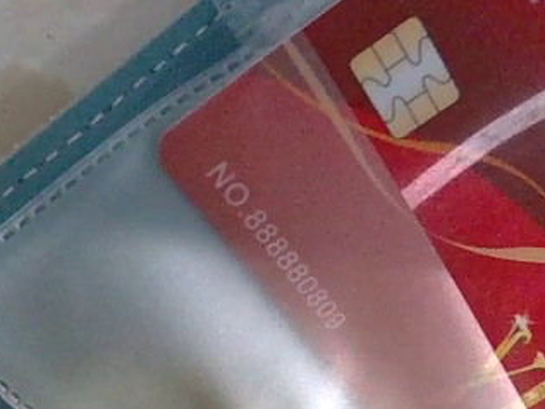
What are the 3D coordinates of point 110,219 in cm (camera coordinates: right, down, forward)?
(-1.8, 0.2, 7.6)

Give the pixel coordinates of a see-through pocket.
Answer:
(81, 330)

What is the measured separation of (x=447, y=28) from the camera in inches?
2.99

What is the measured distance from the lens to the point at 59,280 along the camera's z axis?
7.5 cm

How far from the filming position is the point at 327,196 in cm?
8.0

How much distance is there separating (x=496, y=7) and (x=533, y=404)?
0.057m

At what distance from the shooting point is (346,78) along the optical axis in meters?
0.076

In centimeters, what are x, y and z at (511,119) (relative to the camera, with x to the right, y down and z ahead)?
(2.8, -1.0, 8.1)

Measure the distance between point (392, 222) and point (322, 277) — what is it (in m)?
0.011

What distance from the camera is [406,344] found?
9.0 cm

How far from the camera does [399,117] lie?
78 millimetres

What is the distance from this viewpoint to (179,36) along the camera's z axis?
79 millimetres

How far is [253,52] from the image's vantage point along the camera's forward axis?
77 millimetres

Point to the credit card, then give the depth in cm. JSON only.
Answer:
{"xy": [459, 193], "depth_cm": 8.3}

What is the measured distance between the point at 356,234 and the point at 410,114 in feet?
0.050
